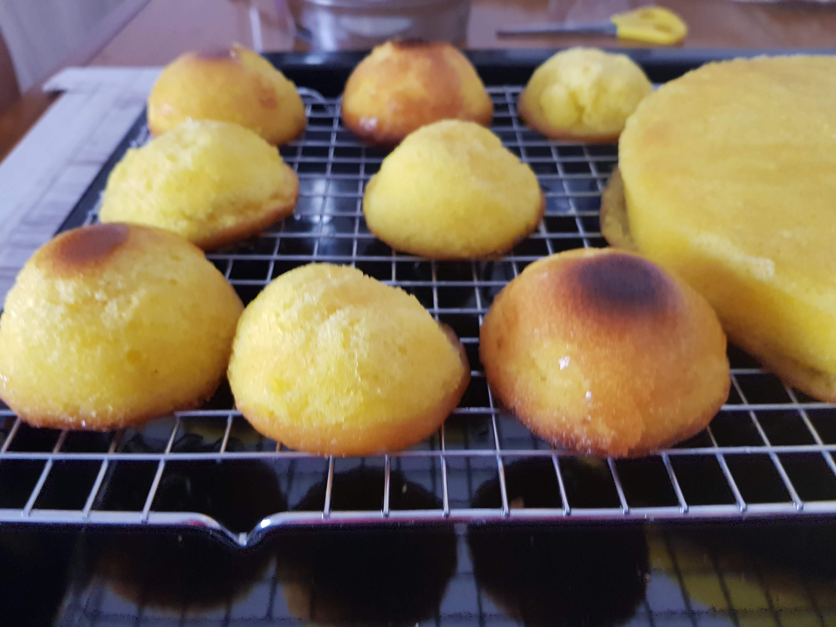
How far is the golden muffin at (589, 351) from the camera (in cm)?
18.6
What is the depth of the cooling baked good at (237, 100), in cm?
31.7
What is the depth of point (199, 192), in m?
0.24
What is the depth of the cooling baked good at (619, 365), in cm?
18.6
